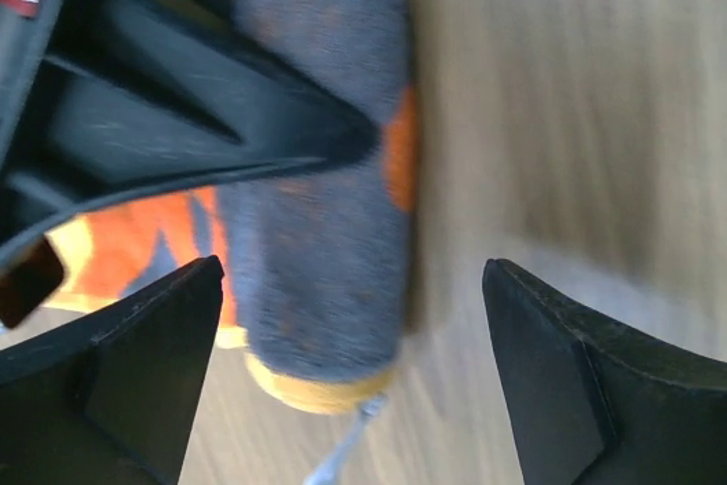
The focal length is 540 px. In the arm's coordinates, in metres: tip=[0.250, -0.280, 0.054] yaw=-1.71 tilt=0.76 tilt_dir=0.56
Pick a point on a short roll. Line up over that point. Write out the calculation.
Short roll: at (321, 270)
Where the gripper would land: (379, 248)
Error right in the image ≈ -0.014 m
Error up in the image ≈ -0.006 m
Image right, in the arm's axes = (cos(yaw), sin(yaw)) = (cos(-1.71), sin(-1.71)) = (-0.139, -0.990)
Image up, in the arm's axes = (-sin(yaw), cos(yaw)) = (0.990, -0.139)
Move = error right × image right + error up × image up = -0.014 × (-0.139, -0.990) + (-0.006) × (0.990, -0.139) = (-0.004, 0.015) m
Target = tip + move = (0.250, -0.280) + (-0.004, 0.015) = (0.246, -0.265) m
Distance to move = √((-0.004)² + 0.015²) = 0.016 m
Already lined up (within 0.02 m)? 0.016 < 0.02, so yes
